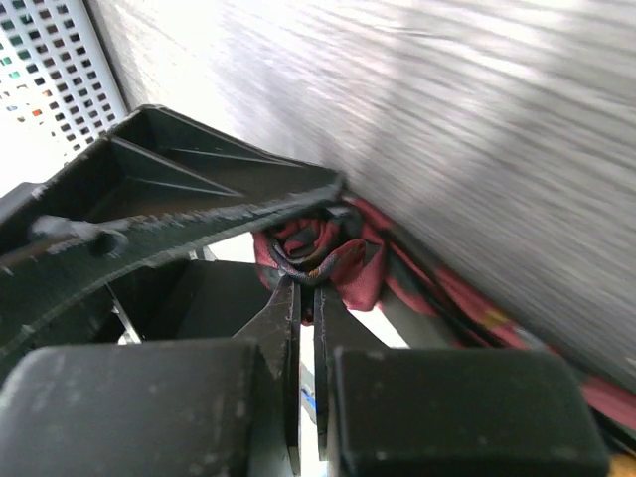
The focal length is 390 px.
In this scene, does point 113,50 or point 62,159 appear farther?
point 62,159

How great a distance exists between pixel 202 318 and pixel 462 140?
136 millimetres

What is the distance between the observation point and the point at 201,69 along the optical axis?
205 millimetres

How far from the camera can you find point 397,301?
148 mm

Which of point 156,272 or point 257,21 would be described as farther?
point 156,272

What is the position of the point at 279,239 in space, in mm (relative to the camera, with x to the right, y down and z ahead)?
(-15, 1, 148)

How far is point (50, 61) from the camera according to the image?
12.18 inches

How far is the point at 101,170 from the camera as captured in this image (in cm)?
13.3

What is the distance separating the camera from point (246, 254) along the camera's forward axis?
30.2 cm

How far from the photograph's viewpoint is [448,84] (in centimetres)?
9.4

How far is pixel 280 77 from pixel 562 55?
102 mm

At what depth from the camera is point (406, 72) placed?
10.2 cm

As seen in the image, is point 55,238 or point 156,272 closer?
point 55,238

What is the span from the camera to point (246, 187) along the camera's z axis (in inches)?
5.45

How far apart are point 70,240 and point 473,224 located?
0.366 ft

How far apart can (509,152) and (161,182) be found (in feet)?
0.372

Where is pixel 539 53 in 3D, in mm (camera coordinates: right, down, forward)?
(43, -36, 75)

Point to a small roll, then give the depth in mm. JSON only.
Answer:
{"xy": [343, 262], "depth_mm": 137}
